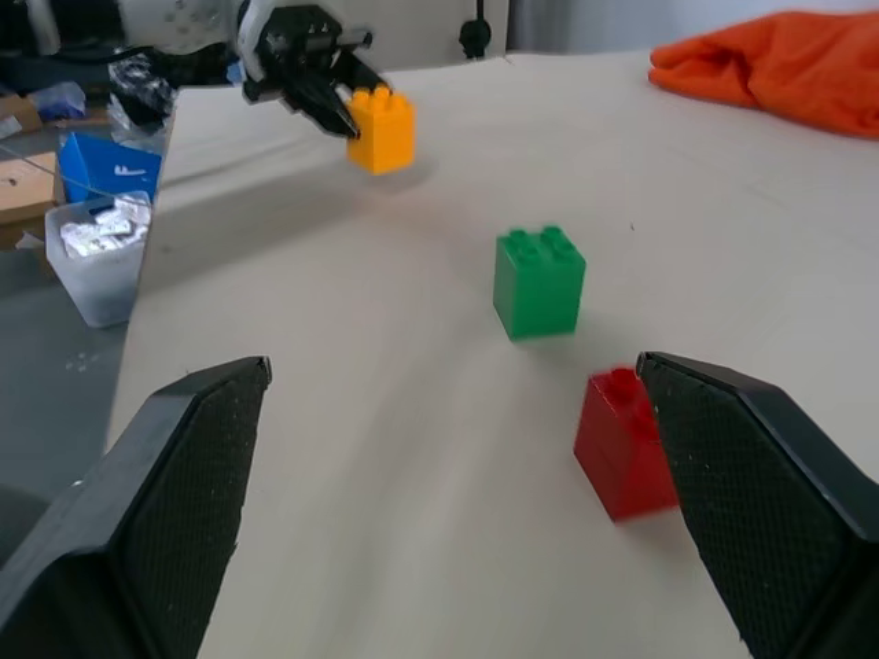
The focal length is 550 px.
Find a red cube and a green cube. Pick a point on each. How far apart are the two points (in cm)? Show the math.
Red cube: pixel (618, 449), depth ≈ 16.3 cm
Green cube: pixel (539, 267), depth ≈ 22.6 cm
Difference in the image plane ≈ 6.3 cm
Depth difference = 22.6 − 16.3 = 6.3 cm
Total distance = √(difference in the image plane² + depth difference²) = √(6.3² + 6.3²) = 8.9 cm
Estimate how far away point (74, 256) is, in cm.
132.8
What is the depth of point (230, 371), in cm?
8.6
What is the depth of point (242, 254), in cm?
31.2
